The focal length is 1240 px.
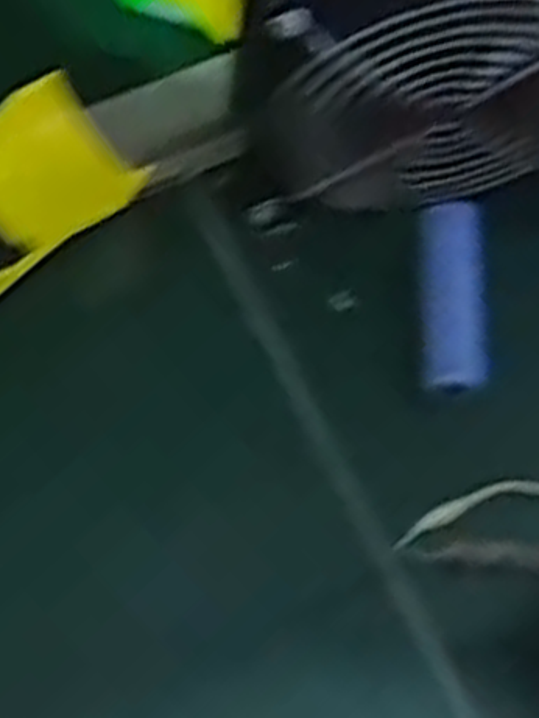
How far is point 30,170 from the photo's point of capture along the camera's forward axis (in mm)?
416

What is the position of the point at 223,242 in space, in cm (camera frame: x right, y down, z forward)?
(-1.6, -3.9, 42.7)

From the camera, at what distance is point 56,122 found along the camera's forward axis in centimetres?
42.2

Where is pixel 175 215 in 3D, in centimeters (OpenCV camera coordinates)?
(-3.2, -4.8, 42.5)

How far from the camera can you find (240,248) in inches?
16.88

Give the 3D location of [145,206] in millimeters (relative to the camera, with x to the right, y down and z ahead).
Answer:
(-42, -51, 423)

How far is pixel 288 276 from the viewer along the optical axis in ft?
1.440

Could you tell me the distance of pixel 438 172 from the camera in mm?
421

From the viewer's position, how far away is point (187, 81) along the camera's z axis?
44.6 centimetres

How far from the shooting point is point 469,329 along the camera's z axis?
0.415 m

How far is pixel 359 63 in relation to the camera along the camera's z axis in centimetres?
35.2

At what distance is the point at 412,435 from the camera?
0.439m
